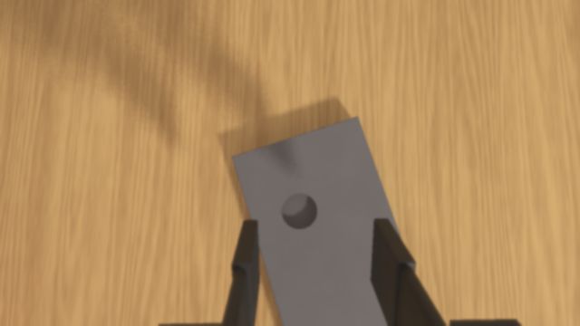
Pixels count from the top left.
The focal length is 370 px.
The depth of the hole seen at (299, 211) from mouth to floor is 0.6 cm.
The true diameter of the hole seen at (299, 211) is 1.8 cm.
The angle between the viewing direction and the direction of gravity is 8°.
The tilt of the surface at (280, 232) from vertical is 90°.
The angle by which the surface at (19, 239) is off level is 0°.
